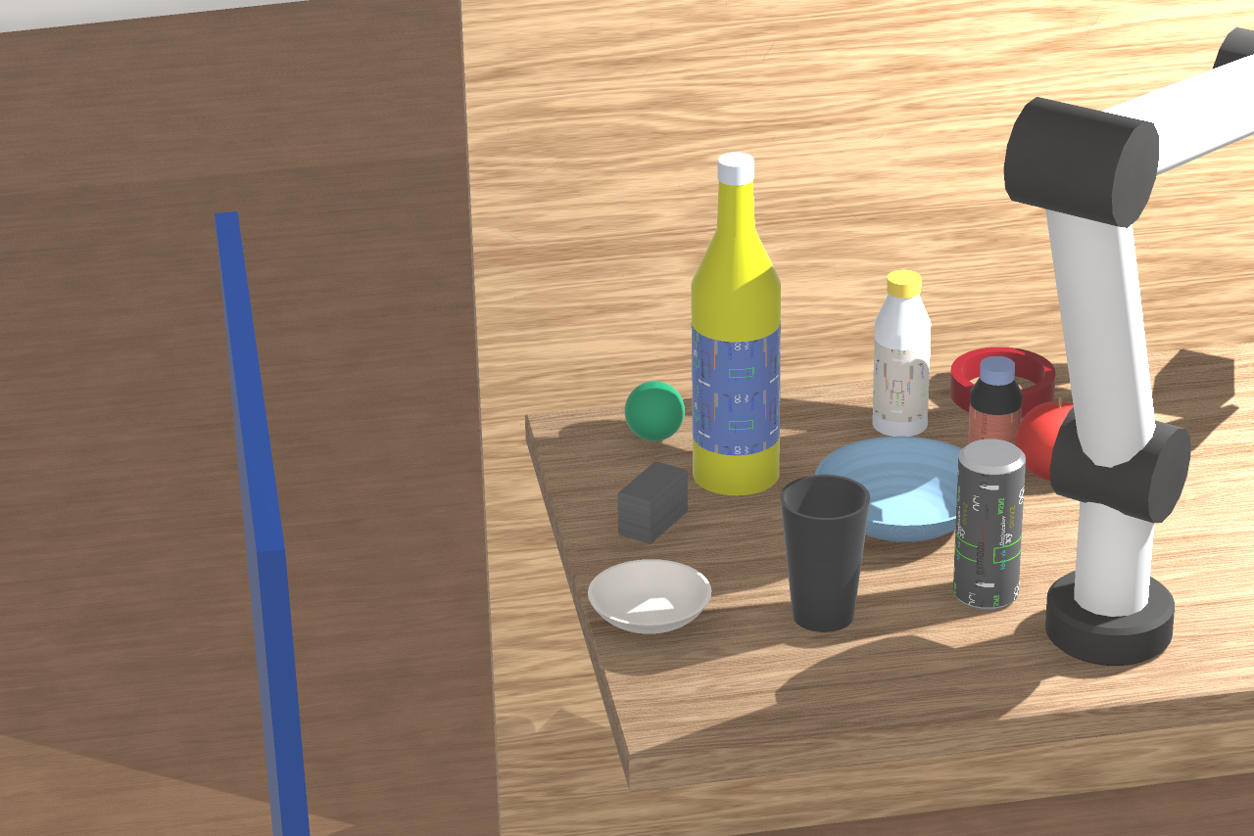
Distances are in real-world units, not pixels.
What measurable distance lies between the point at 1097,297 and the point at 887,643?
1.239 feet

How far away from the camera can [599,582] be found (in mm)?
2419

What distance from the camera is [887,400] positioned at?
2651 millimetres

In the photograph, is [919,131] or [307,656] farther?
[307,656]

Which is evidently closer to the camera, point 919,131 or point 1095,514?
point 1095,514

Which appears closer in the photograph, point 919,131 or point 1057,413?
point 1057,413

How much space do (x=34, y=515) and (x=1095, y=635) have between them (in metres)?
2.032

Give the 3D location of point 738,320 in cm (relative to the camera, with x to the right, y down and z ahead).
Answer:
(9.3, -8.2, 249.7)

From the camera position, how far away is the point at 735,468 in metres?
2.566

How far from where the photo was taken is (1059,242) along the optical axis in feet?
6.941

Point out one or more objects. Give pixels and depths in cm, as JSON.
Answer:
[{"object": "block", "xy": [652, 502], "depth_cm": 249.4}, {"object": "can", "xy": [988, 524], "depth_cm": 236.7}]

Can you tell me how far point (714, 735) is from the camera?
2.264 metres

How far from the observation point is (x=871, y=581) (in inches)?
96.52

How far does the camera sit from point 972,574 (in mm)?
2394

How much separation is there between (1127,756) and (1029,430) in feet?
3.049

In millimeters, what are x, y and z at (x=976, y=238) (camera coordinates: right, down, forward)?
(356, -183, 3032)

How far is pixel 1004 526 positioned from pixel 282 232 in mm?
2563

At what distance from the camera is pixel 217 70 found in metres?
5.360
